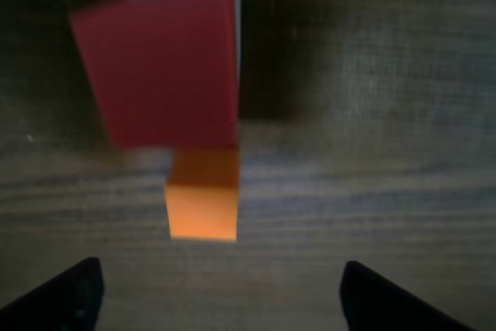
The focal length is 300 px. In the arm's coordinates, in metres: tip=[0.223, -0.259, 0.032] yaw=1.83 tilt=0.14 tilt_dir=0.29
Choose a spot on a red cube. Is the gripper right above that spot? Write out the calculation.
Red cube: pixel (164, 74)
Where the gripper would land: (221, 239)
Error right in the picture ≈ -0.007 m
Error up in the picture ≈ 0.069 m
Picture right, in the arm's axes = (cos(yaw), sin(yaw)) = (cos(1.83), sin(1.83)) = (-0.256, 0.967)
Picture up, in the arm's axes = (-sin(yaw), cos(yaw)) = (-0.967, -0.256)
Move = error right × picture right + error up × picture up = -0.007 × (-0.256, 0.967) + 0.069 × (-0.967, -0.256) = (-0.065, -0.024) m
Goal = tip + move = (0.223, -0.259) + (-0.065, -0.024) = (0.158, -0.283) m
Distance to move = √((-0.065)² + (-0.024)²) = 0.069 m
Lined up (within 0.02 m)? 0.069 ≥ 0.02, so no
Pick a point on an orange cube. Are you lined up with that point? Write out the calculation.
Orange cube: pixel (202, 205)
Where the gripper would land: (221, 239)
Error right in the picture ≈ -0.006 m
Error up in the picture ≈ 0.017 m
Picture right, in the arm's axes = (cos(yaw), sin(yaw)) = (cos(1.83), sin(1.83)) = (-0.256, 0.967)
Picture up, in the arm's axes = (-sin(yaw), cos(yaw)) = (-0.967, -0.256)
Move = error right × picture right + error up × picture up = -0.006 × (-0.256, 0.967) + 0.017 × (-0.967, -0.256) = (-0.015, -0.010) m
Goal = tip + move = (0.223, -0.259) + (-0.015, -0.010) = (0.208, -0.269) m
Distance to move = √((-0.015)² + (-0.010)²) = 0.018 m
Lined up (within 0.02 m)? 0.018 < 0.02, so yes
